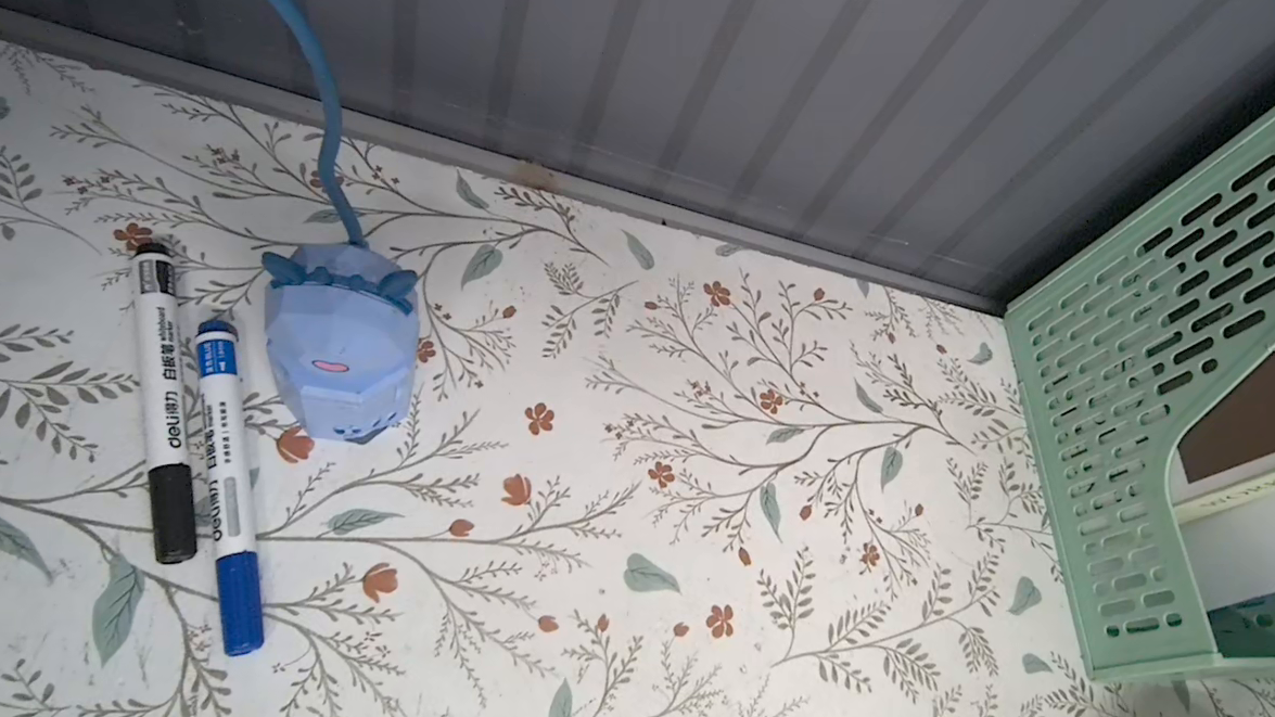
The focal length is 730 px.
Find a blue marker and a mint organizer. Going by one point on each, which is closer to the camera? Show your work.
Blue marker: pixel (215, 340), depth ≈ 33.4 cm
Mint organizer: pixel (1170, 308), depth ≈ 44.0 cm
Depths: 33.4 < 44.0
Answer: blue marker
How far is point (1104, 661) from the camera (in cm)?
45.3
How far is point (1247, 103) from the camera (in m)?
0.426
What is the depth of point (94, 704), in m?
0.280
